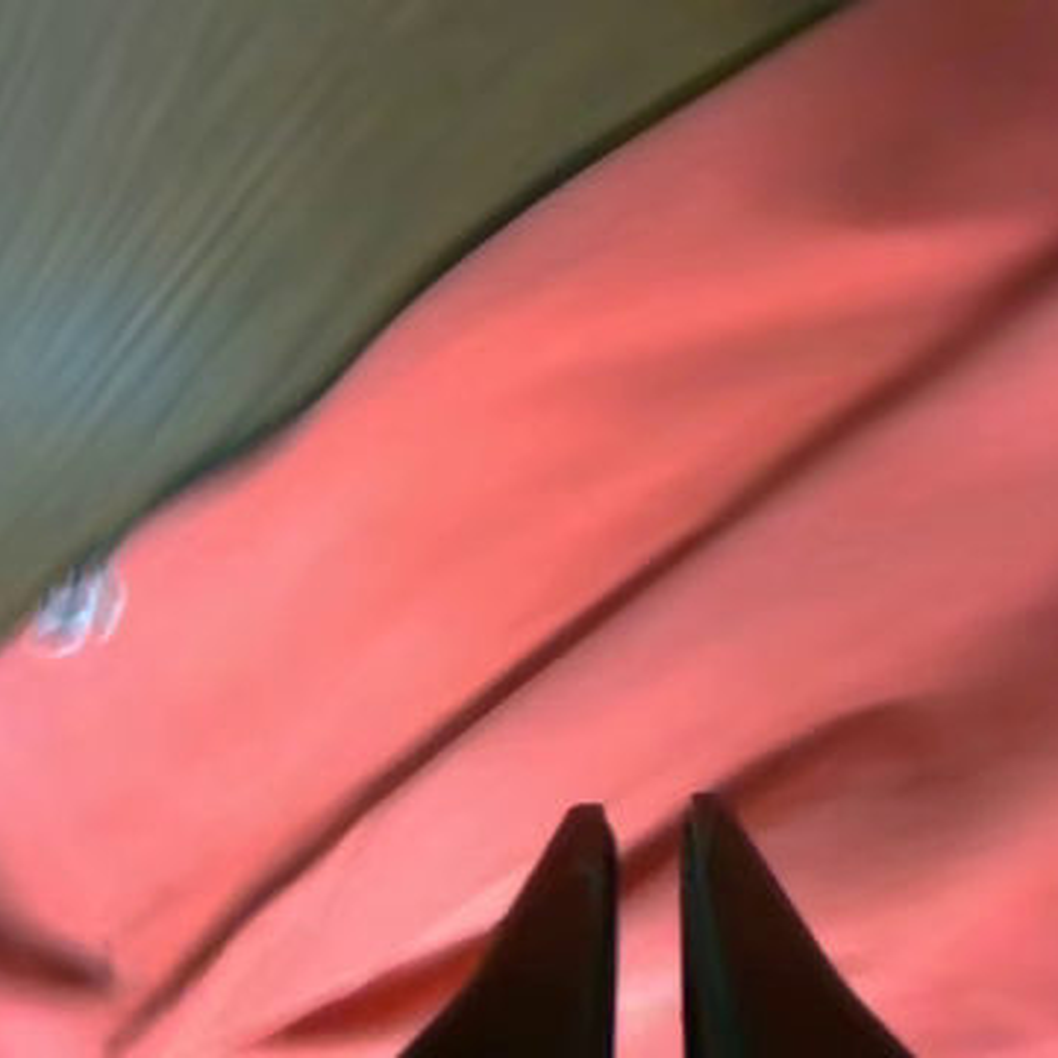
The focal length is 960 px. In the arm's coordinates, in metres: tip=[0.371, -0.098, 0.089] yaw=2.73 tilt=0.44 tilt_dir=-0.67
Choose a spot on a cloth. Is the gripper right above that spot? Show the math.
Cloth: at (947, 483)
Spot straight below the gripper: (862, 560)
Offset right in the image ≈ 0.014 m
Offset up in the image ≈ 0.017 m
Image right, in the arm's axes = (cos(yaw), sin(yaw)) = (cos(2.73), sin(2.73)) = (-0.916, 0.400)
Image up, in the arm's axes = (-sin(yaw), cos(yaw)) = (-0.400, -0.916)
Move = offset right × image right + offset up × image up = 0.014 × (-0.916, 0.400) + 0.017 × (-0.400, -0.916) = (-0.020, -0.010) m
Target = tip + move = (0.371, -0.098) + (-0.020, -0.010) = (0.351, -0.108) m
Length of the move = √((-0.020)² + (-0.010)²) = 0.022 m
Lined up (within 0.02 m)? 0.022 ≥ 0.02, so no
